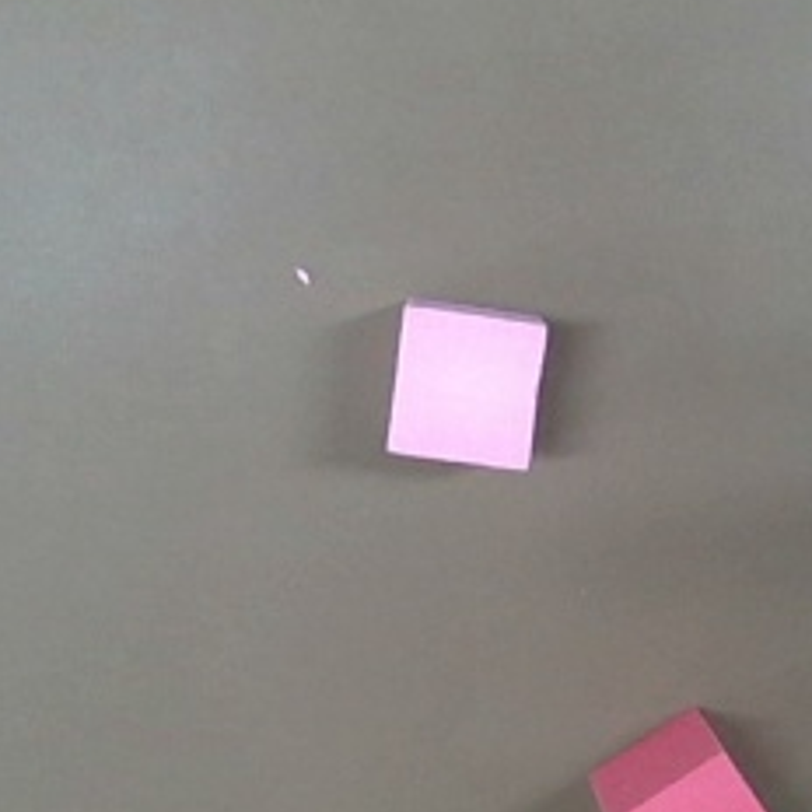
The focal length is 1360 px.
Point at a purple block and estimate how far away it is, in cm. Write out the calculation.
Location: (470, 365)
Opposite edges: (457, 460), (476, 311)
Span in the image = √((476 − 457)² + (460 − 311)²) = 150 px
Physical span ≈ 6.3 cm
Depth = focal length × physical span ÷ span in the image = 1360 × 6.3 ÷ 150 = 57.1 cm
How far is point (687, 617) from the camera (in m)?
0.639
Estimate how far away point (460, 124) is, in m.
0.611
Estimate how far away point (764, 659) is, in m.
0.641
